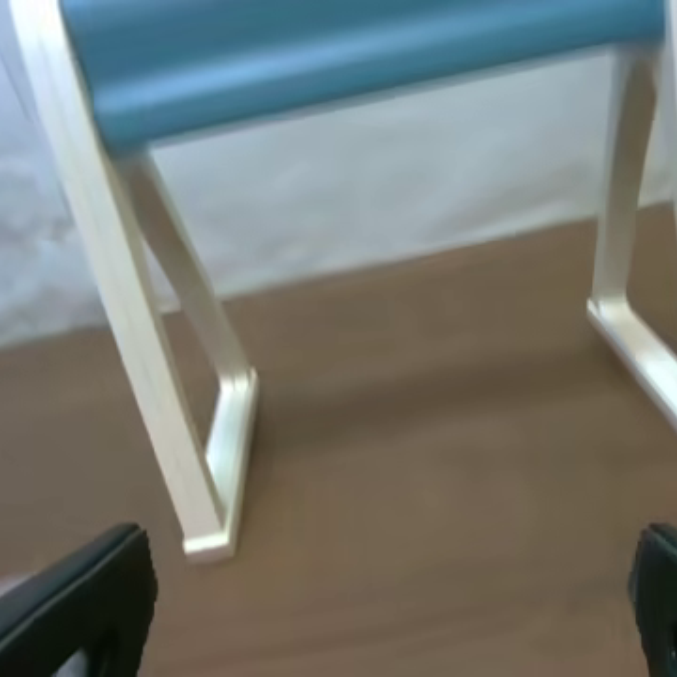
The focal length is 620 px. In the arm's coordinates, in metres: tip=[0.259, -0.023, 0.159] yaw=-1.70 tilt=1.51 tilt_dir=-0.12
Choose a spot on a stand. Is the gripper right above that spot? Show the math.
Stand: pixel (358, 76)
Going straight down, the gripper lands: below the image
Gap right in the image: about -0.014 m
Gap up in the image: about 0.236 m
Image right, in the arm's axes = (cos(yaw), sin(yaw)) = (cos(-1.70), sin(-1.70)) = (-0.129, -0.992)
Image up, in the arm's axes = (-sin(yaw), cos(yaw)) = (0.992, -0.129)
Move = gap right * image right + gap up * image up = -0.014 * (-0.129, -0.992) + 0.236 * (0.992, -0.129) = (0.236, -0.017) m
Target = tip + move = (0.259, -0.023) + (0.236, -0.017) = (0.495, -0.040) m
Length of the move = sqrt(0.236^2 + (-0.017)^2) = 0.237 m
Lined up (within 0.02 m)? 0.237 >= 0.02, so no
